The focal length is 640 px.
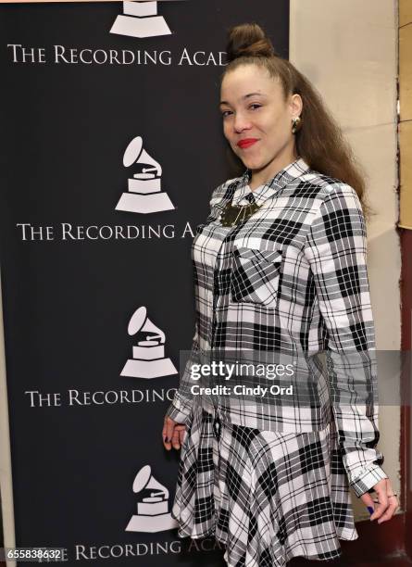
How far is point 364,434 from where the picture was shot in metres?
1.42

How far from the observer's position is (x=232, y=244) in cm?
154

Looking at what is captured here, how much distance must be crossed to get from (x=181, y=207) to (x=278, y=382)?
2.84 ft

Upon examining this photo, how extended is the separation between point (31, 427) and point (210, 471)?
83cm

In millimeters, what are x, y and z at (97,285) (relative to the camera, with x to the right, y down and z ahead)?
(-369, 8, 2186)

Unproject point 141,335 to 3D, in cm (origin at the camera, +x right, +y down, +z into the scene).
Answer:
(-22, 18, 222)

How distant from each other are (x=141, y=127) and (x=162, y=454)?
114 cm

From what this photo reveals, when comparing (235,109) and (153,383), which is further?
(153,383)

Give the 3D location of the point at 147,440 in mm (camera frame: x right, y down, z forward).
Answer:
(-207, 556, 2275)

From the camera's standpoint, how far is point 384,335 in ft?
7.61

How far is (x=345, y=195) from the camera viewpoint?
143 cm

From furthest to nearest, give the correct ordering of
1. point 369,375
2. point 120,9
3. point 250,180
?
point 120,9, point 250,180, point 369,375

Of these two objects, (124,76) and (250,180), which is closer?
(250,180)

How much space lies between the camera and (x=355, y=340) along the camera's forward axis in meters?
1.43

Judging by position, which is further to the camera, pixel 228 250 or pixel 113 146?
pixel 113 146

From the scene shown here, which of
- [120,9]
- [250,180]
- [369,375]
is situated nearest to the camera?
[369,375]

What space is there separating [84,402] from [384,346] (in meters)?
1.09

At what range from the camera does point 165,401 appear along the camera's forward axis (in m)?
2.26

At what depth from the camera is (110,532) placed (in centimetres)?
230

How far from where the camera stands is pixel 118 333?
2211mm

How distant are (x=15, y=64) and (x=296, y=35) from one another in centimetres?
92

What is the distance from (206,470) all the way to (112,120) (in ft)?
3.78

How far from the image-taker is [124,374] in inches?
87.8
